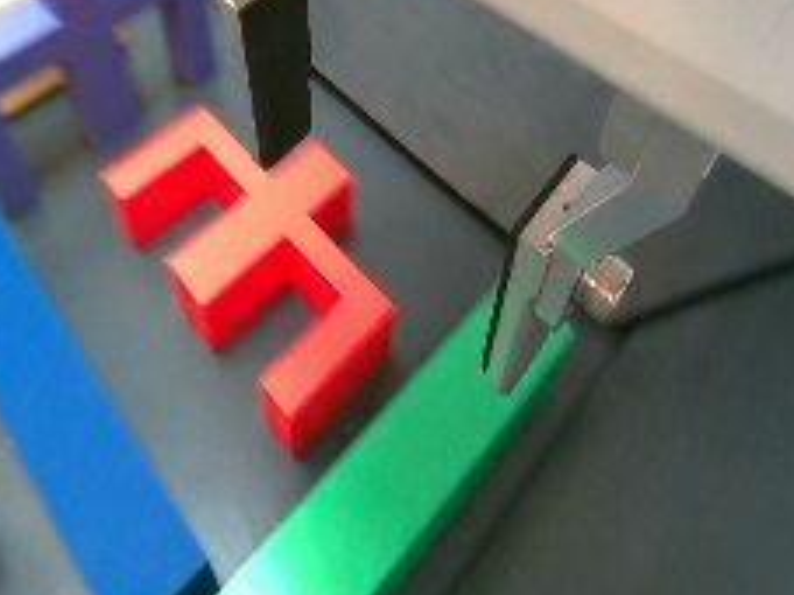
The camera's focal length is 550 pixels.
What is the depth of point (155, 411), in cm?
27.0
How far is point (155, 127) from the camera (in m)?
0.362
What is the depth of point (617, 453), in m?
0.233
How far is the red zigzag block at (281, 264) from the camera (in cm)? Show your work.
Physical size: about 16.1 cm
Edges: (176, 122), (365, 378)
Size in the image = sqrt((365 - 176)^2 + (378 - 122)^2) = 318 px
Depth = focal length * physical size / size in the image = 550 * 16.1 / 318 = 27.8 cm
